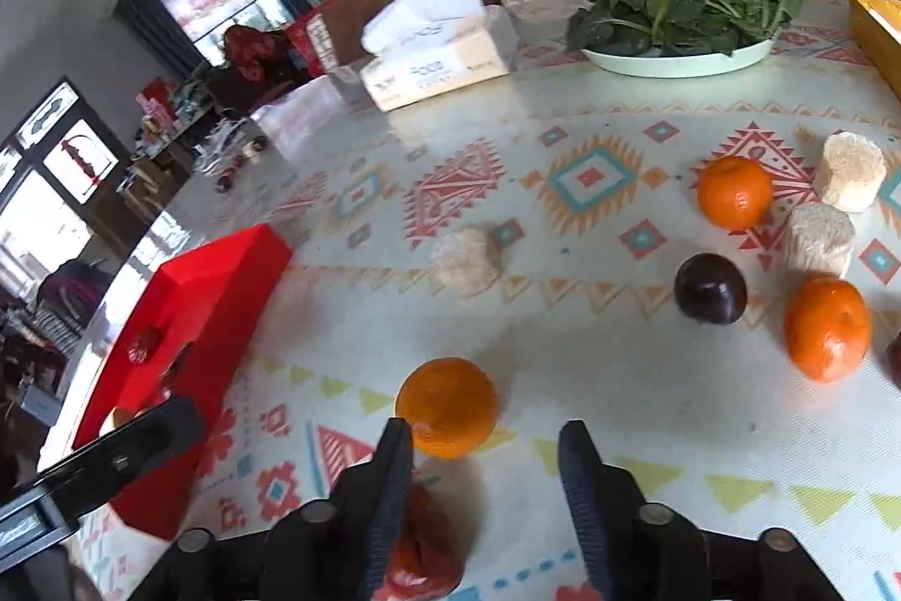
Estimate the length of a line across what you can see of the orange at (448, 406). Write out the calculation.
Real span ~ 3.6 cm
Endpoints: (423, 363), (475, 450)
Span in pixels = sqrt((475 - 423)**2 + (450 - 363)**2) = 101 px
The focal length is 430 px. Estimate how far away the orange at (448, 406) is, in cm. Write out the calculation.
Distance = focal length * real span / span in pixels = 430 * 3.6 / 101 = 15.3 cm
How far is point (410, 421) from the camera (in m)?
0.143
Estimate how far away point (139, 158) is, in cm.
316.7
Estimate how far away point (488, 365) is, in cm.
17.8
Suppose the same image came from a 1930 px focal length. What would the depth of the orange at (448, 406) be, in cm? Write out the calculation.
Distance = focal length * real span / span in pixels = 1930 * 3.6 / 101 = 68.8 cm
